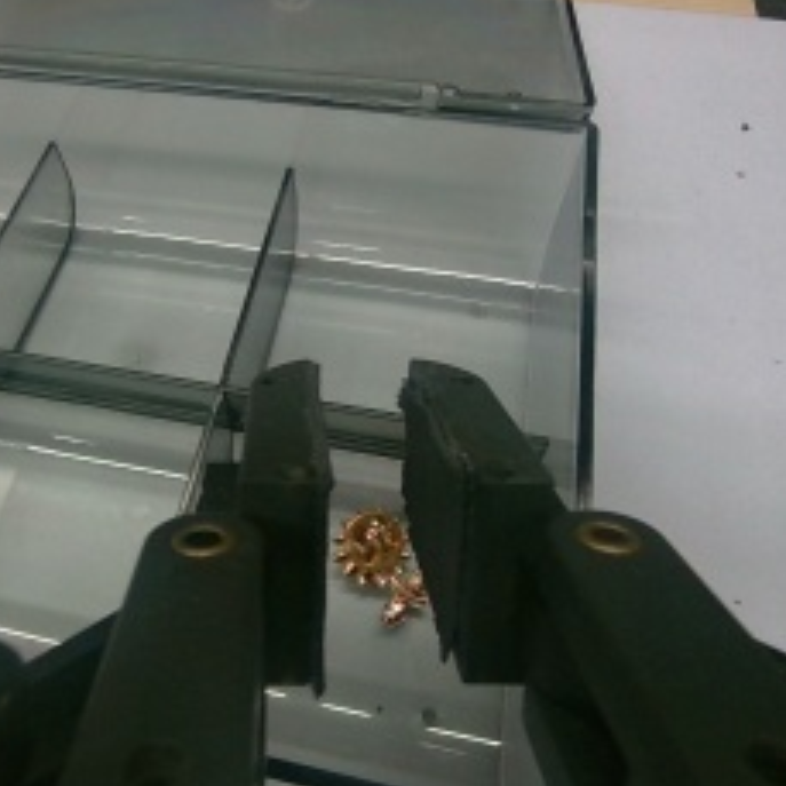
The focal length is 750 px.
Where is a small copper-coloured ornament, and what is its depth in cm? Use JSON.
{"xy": [372, 547], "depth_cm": 14.4}
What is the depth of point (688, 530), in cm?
15.0
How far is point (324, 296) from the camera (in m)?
0.18
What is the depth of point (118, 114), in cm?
17.3
